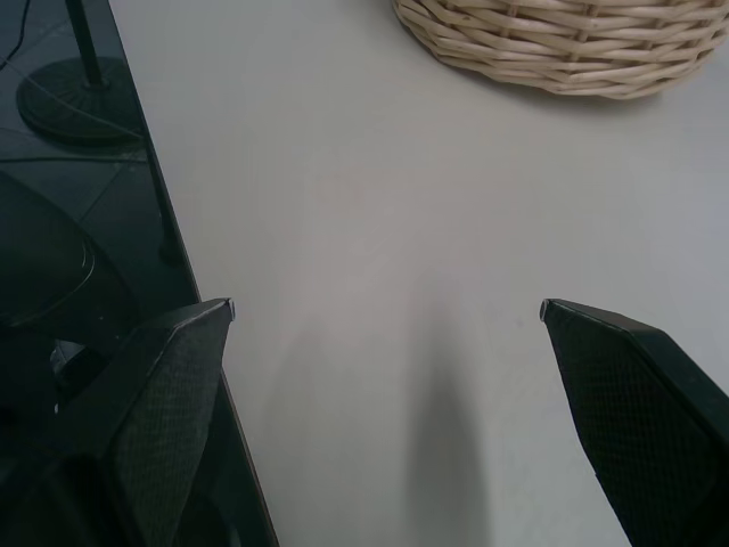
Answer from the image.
Checking: how far is pixel <154, 132> from my camera right now? A rough figure will do.
From the lens, pixel <154, 132> is about 0.19 m away.
Tell me the distance from the camera to pixel <469, 421>. A rough figure will do.
From the viewpoint of this photo, pixel <469, 421> is 0.13 m away.
Could you work out the distance between pixel <398, 326> and pixel <336, 415>? A rough figure will do.
As the crow flies, pixel <398, 326> to pixel <336, 415> is 0.04 m.
Let me know the depth of pixel <352, 181>. A rough figure will do.
The range from the camera to pixel <352, 181> is 0.18 m.
am i right that pixel <508, 437> is further from camera than pixel <268, 247>
no
Can you tell how far pixel <336, 415> is from the camera? A rough figure will do.
The estimated depth of pixel <336, 415> from the camera is 0.13 m.
What depth would a depth sensor at the camera report for pixel <398, 326>? A rough figure will do.
The picture puts pixel <398, 326> at a depth of 0.15 m.
Quick check: how far is pixel <469, 421> from pixel <154, 132>? A rough figure will do.
In the real scene, pixel <469, 421> and pixel <154, 132> are separated by 0.17 m, point to point.
